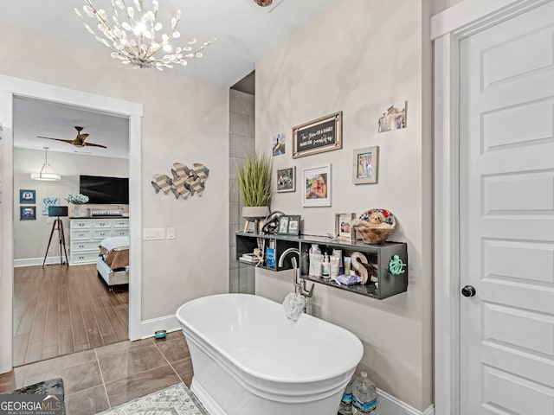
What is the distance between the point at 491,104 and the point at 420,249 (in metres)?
0.85

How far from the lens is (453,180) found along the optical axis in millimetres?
1693

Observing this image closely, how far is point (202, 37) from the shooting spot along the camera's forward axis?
104 inches

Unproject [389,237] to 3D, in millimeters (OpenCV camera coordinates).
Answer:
(691, 183, 1848)

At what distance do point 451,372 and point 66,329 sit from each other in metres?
3.62

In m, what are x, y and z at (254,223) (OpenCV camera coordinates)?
(-0.20, 0.15, 2.79)

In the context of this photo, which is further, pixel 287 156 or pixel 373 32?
pixel 287 156

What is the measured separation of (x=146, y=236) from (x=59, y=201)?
5.48 metres

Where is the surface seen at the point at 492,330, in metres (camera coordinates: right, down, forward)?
(1.14, 0.65, 1.59)

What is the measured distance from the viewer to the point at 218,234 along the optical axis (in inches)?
142

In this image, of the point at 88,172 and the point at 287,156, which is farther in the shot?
the point at 88,172

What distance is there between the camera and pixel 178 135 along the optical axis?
130 inches

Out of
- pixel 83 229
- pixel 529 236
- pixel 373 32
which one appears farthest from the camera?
pixel 83 229

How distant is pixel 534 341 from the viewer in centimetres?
145

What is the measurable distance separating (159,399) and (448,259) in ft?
6.86

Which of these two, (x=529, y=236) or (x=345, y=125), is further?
(x=345, y=125)

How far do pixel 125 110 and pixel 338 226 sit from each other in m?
2.37

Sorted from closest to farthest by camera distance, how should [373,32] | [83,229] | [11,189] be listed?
1. [373,32]
2. [11,189]
3. [83,229]

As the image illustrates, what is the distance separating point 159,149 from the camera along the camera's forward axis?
3.19 m

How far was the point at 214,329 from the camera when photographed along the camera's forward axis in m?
2.39

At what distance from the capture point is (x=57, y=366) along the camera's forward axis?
2520 millimetres

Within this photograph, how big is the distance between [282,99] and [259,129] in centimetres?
41

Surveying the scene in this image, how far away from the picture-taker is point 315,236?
91.8 inches
